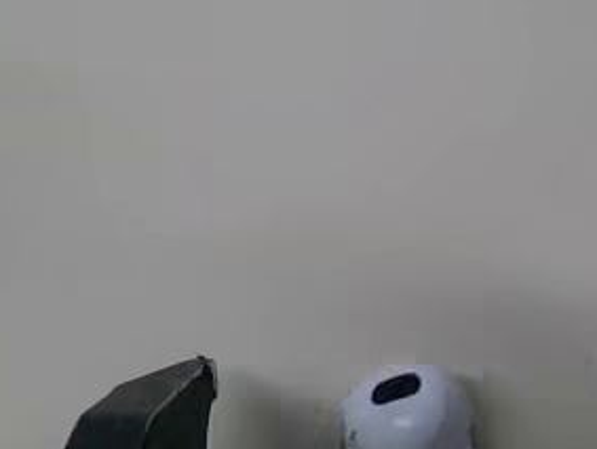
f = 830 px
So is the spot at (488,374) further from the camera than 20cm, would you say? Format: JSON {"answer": false}
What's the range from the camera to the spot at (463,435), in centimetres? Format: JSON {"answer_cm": 9.6}
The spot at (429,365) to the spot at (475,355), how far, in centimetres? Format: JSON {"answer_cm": 0.6}
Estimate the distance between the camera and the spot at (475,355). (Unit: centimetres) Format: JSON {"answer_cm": 10.6}
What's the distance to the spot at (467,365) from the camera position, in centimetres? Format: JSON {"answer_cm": 10.5}
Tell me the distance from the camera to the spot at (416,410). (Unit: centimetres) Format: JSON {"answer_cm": 9.4}
